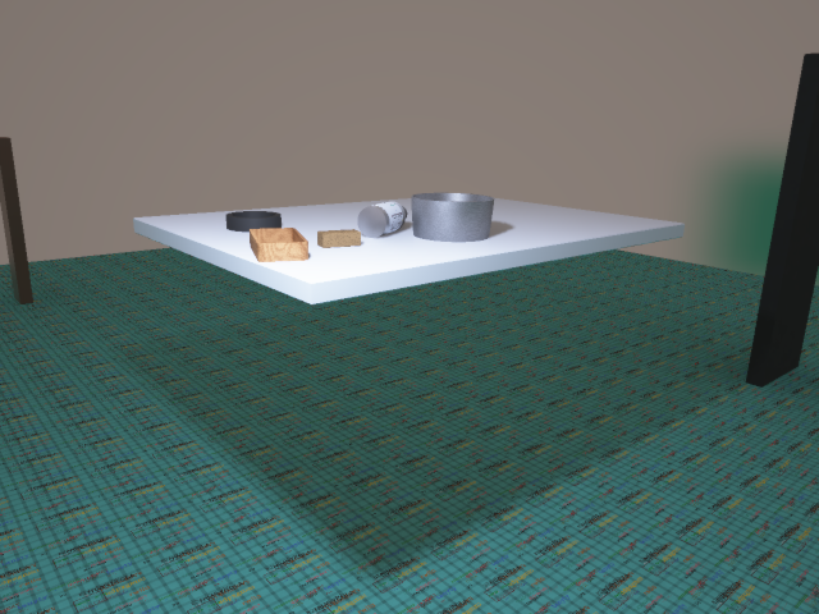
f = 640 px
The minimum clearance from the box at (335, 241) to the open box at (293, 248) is 3.2 cm.
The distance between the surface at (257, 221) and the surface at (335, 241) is 19.7 cm.
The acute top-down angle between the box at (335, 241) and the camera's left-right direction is 27°.
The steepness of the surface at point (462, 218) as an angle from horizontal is 85°.
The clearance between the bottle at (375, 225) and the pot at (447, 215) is 1.6 cm.
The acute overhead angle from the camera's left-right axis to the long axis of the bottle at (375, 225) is 69°.
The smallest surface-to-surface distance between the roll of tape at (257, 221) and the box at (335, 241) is 16.1 cm.
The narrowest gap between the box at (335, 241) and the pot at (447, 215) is 12.1 cm.
